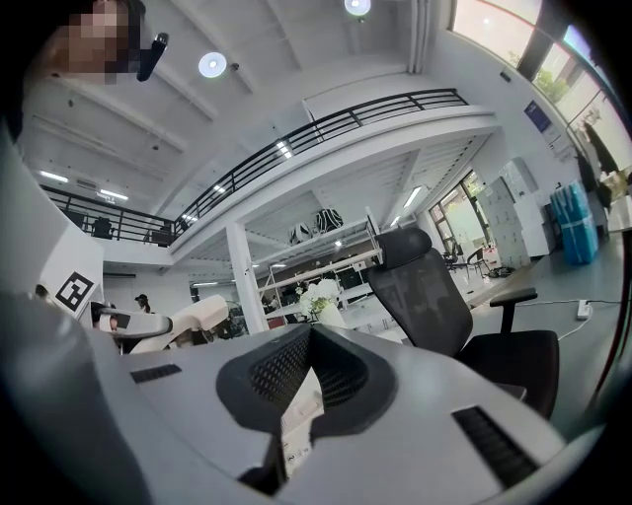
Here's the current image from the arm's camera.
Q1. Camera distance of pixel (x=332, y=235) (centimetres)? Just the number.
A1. 194

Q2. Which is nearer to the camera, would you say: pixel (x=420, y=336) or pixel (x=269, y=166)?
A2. pixel (x=420, y=336)

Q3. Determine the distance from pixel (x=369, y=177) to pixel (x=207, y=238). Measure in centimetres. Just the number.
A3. 335

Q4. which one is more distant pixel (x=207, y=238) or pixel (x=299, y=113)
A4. pixel (x=299, y=113)

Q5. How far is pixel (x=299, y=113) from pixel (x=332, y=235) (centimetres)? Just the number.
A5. 437

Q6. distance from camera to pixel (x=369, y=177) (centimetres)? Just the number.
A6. 265

